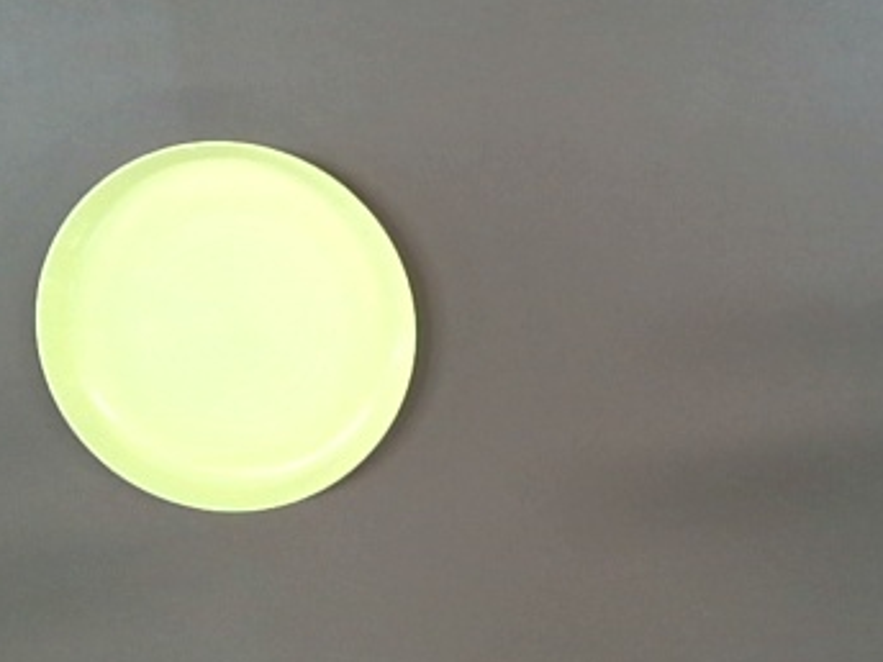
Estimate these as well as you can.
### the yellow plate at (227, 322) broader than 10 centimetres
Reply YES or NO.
YES

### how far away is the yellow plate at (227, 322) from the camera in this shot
It's roughly 0.500 metres from the lens.

